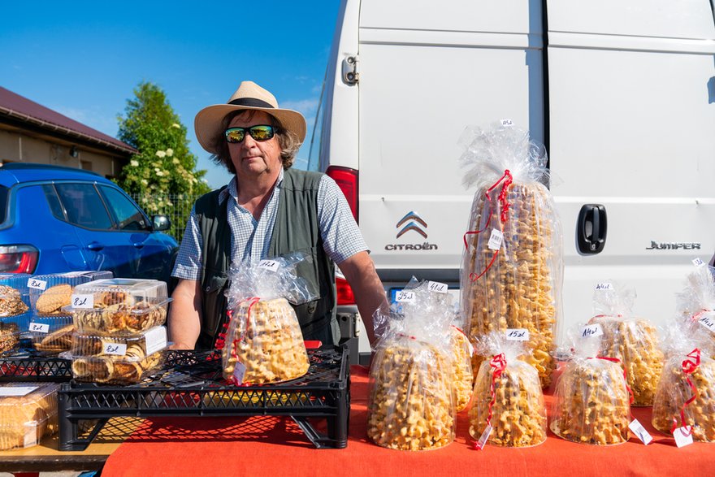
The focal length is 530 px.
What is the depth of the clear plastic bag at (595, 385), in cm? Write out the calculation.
Opposite edges: (590, 325), (590, 444)
Actual size ≈ 31.8 cm
Size in the image = 444 - 325 = 119 px
Depth = focal length * actual size / size in the image = 530 * 31.8 / 119 = 141.6 cm
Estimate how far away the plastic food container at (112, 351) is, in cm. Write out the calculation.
Opposite edges: (69, 353), (167, 346)
Actual size ≈ 26.4 cm
Size in the image = sqrt((167 - 69)^2 + (353 - 346)^2) = 98 px
Depth = focal length * actual size / size in the image = 530 * 26.4 / 98 = 142.8 cm
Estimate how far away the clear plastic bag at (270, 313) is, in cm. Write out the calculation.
Opposite edges: (269, 259), (263, 385)
Actual size ≈ 34.4 cm
Size in the image = sqrt((269 - 263)^2 + (385 - 259)^2) = 126 px
Depth = focal length * actual size / size in the image = 530 * 34.4 / 126 = 144.7 cm
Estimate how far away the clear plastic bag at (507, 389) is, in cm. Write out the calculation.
Opposite edges: (504, 332), (504, 446)
Actual size ≈ 30.0 cm
Size in the image = 446 - 332 = 114 px
Depth = focal length * actual size / size in the image = 530 * 30.0 / 114 = 139.5 cm
